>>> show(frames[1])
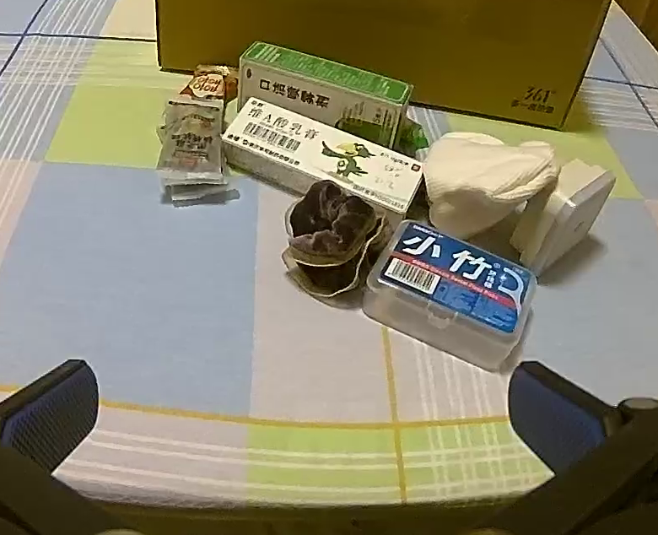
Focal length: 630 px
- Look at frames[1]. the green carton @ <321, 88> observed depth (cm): 40.0
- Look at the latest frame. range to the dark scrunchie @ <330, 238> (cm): 32.6
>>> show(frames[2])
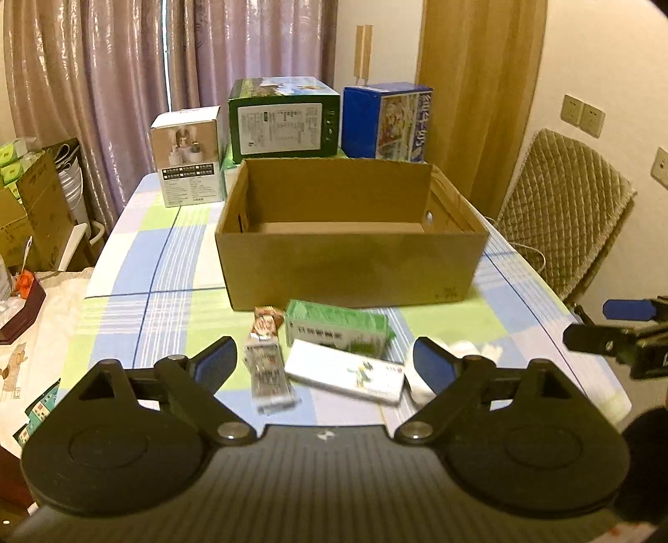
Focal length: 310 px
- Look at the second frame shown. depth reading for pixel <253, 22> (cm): 109.2
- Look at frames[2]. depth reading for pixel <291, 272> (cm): 37.2
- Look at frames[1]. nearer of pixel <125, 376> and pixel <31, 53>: pixel <125, 376>
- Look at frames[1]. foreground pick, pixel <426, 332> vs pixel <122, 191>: pixel <426, 332>
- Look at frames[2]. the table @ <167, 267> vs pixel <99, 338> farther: table @ <167, 267>
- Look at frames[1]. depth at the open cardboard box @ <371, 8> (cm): 42.5
